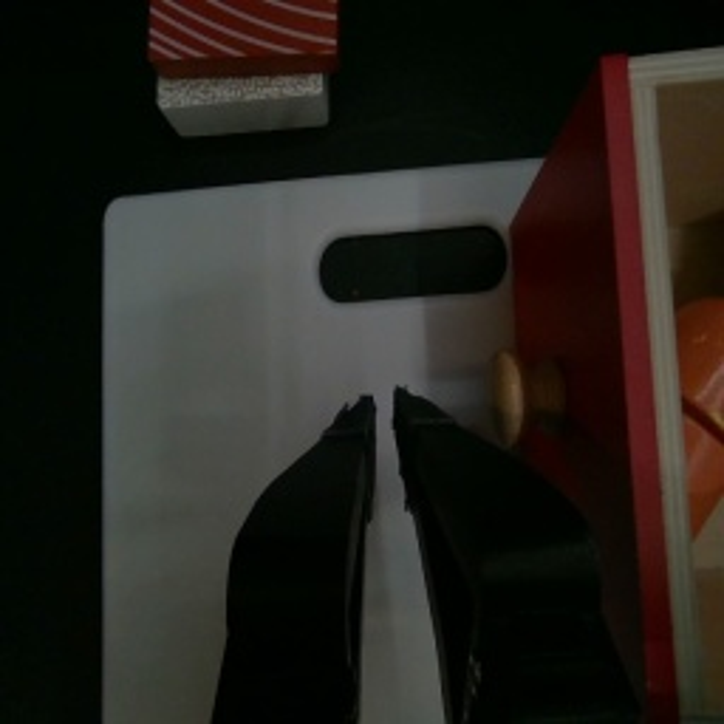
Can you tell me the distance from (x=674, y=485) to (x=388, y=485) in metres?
0.117

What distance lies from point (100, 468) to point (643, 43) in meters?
0.297

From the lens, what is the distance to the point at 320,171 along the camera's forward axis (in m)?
0.211

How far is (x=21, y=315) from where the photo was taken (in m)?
0.211

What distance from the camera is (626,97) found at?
10.4cm

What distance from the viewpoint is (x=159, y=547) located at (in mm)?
196

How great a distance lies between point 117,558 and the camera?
19.6cm

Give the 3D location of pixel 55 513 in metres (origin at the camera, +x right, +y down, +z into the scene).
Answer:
(-0.141, 0.052, 0.200)

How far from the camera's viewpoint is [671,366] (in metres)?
0.096

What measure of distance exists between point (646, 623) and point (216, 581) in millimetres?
163

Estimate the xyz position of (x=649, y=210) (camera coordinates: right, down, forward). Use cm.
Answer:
(6.5, -2.5, 10.0)

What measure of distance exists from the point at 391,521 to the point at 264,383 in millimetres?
73

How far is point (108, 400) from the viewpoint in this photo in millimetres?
204

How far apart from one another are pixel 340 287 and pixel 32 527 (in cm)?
16.2

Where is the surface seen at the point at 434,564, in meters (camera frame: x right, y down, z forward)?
(0.018, 0.039, 0.111)

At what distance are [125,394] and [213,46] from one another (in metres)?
0.121

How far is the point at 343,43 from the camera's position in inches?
8.59

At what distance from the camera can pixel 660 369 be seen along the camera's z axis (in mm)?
96
